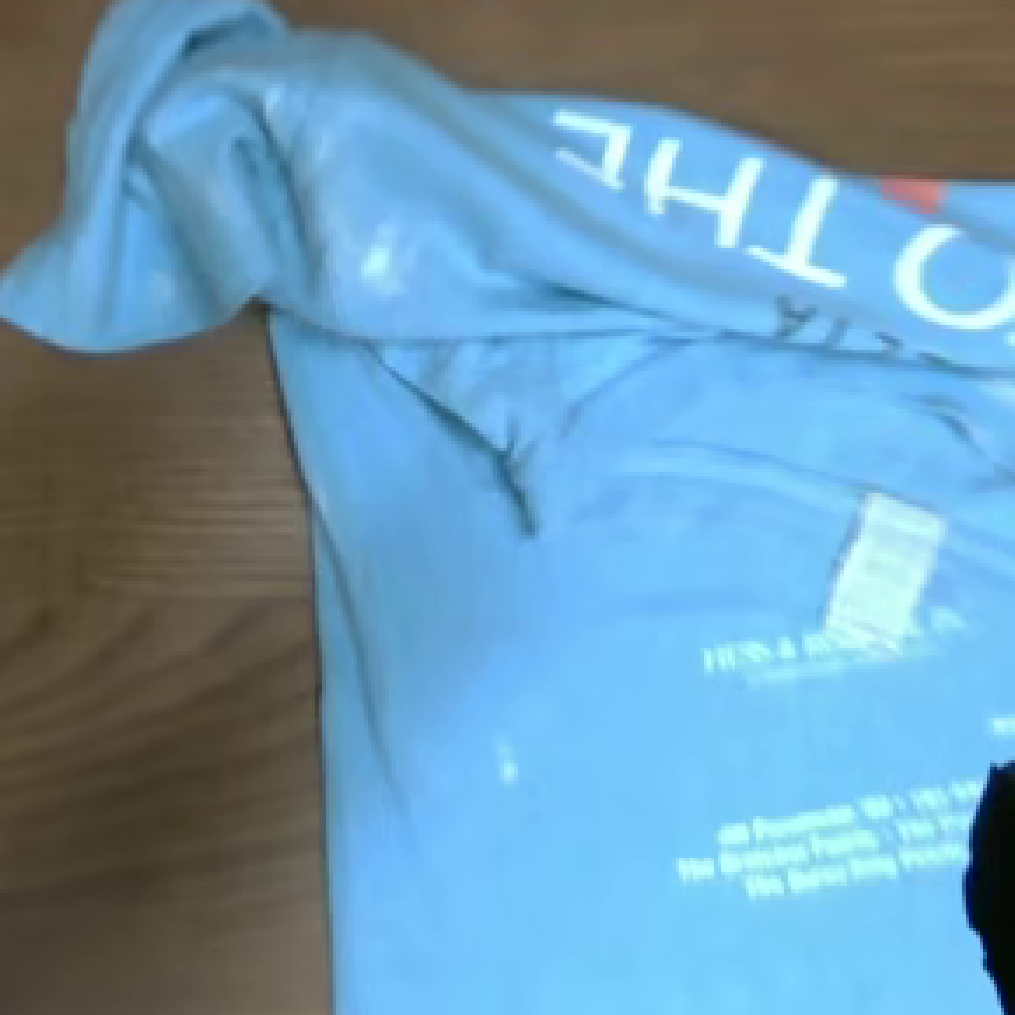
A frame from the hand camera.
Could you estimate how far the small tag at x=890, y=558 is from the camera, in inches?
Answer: 14.3
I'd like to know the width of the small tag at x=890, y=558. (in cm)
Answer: 2.9
